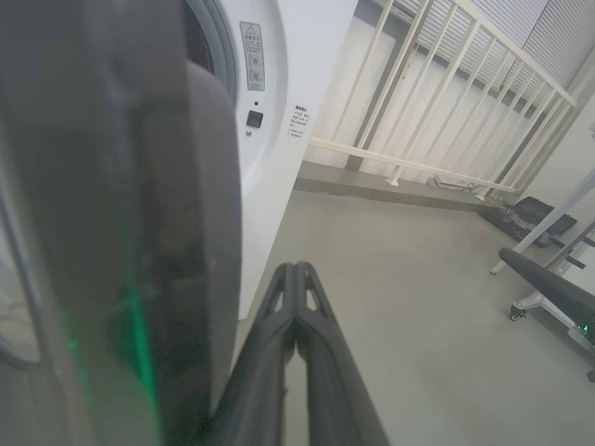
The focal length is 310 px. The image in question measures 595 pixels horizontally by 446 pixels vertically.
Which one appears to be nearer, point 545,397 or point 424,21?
point 545,397

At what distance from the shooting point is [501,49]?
1421mm

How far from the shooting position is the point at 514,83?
158.9 cm

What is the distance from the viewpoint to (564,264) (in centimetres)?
105.4

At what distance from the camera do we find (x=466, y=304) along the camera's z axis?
1.062 meters

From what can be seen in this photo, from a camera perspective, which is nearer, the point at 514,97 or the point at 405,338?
the point at 405,338

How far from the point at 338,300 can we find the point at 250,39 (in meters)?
0.695

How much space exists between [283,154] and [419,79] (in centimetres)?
120.4

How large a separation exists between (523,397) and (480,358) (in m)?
0.129

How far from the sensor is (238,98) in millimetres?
412

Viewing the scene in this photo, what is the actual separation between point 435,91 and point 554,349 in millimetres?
1154

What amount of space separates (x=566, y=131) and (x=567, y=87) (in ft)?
0.946

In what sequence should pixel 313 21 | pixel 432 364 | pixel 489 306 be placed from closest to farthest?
pixel 313 21, pixel 432 364, pixel 489 306

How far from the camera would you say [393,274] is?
3.555 feet

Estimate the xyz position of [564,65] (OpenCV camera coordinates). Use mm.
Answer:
(1652, -974, 1789)

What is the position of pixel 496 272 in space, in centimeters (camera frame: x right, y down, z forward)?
(86.0, 21.4, 132.3)

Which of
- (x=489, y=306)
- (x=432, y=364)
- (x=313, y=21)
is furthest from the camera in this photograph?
(x=489, y=306)

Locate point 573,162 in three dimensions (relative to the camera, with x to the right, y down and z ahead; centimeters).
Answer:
(178.9, -39.1, 191.4)

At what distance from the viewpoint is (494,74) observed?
149.8cm

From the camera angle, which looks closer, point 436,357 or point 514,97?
point 436,357

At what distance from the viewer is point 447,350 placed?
33.28 inches

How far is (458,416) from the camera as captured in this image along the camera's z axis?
2.232ft

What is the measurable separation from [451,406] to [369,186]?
1.096 m
